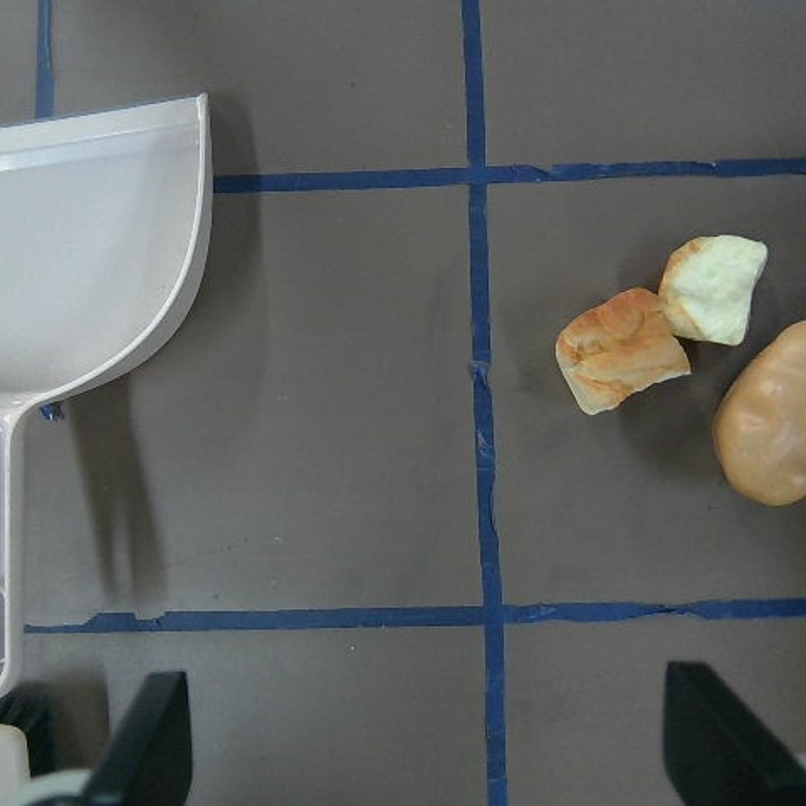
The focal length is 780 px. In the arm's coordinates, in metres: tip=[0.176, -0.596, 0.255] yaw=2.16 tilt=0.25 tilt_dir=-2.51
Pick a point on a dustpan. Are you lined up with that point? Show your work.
Dustpan: pixel (14, 264)
Spot straight below the gripper: (396, 584)
Offset right in the picture: about -0.204 m
Offset up in the picture: about 0.175 m
Picture right, in the arm's axes = (cos(yaw), sin(yaw)) = (cos(2.16), sin(2.16)) = (-0.556, 0.831)
Picture up, in the arm's axes = (-sin(yaw), cos(yaw)) = (-0.831, -0.556)
Move = offset right * picture right + offset up * picture up = -0.204 * (-0.556, 0.831) + 0.175 * (-0.831, -0.556) = (-0.032, -0.267) m
New position = tip + move = (0.176, -0.596) + (-0.032, -0.267) = (0.144, -0.863) m
Length of the move = sqrt((-0.032)^2 + (-0.267)^2) = 0.269 m
Lined up (within 0.02 m)? 0.269 >= 0.02, so no
